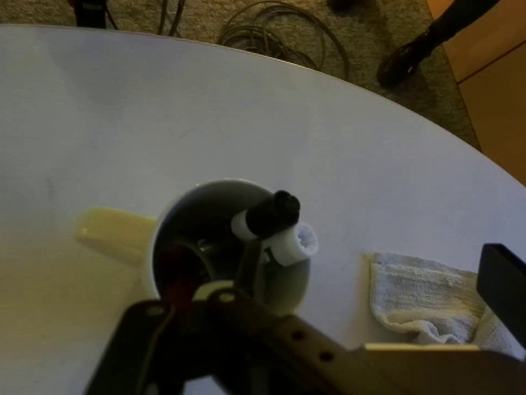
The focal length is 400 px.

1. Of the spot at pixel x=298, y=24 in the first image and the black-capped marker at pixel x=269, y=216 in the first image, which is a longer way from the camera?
the spot at pixel x=298, y=24 in the first image
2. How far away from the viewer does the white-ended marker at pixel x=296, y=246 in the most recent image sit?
18.7 centimeters
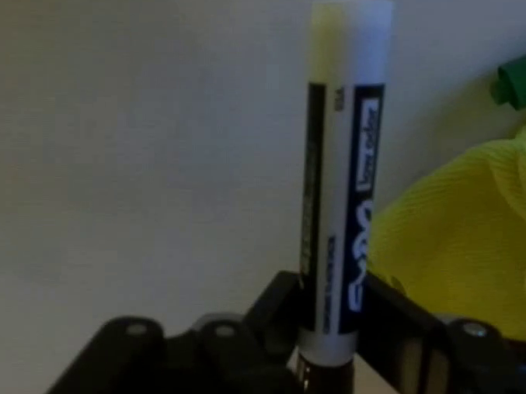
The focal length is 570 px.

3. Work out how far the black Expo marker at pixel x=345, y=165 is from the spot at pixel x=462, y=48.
11.2 centimeters
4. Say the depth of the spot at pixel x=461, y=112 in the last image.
22.9 centimeters
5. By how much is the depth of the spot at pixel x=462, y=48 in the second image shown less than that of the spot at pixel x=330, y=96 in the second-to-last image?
16.3 centimeters
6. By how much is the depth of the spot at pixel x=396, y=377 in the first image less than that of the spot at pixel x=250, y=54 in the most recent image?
13.4 centimeters
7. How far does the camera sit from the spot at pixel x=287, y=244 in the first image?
18.9 centimeters
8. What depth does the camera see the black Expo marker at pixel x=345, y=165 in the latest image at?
12.8 centimeters
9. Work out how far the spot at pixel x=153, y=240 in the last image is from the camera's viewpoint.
25.8 centimeters
